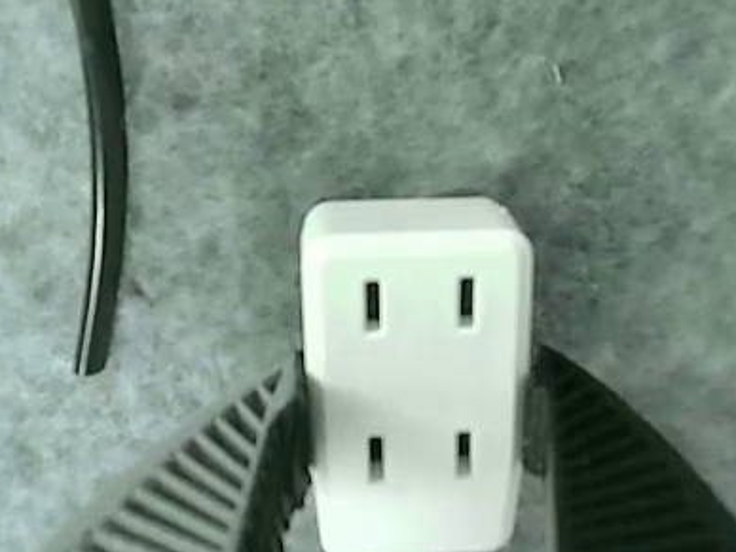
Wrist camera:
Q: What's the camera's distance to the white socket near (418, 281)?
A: 10.2 cm.
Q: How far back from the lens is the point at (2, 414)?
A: 12.7 cm.
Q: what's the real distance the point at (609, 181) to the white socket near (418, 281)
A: 3.3 cm.
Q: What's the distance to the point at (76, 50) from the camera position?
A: 11.0 cm.
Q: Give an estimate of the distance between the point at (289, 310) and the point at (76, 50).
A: 4.4 cm.
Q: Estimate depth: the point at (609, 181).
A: 11.5 cm.
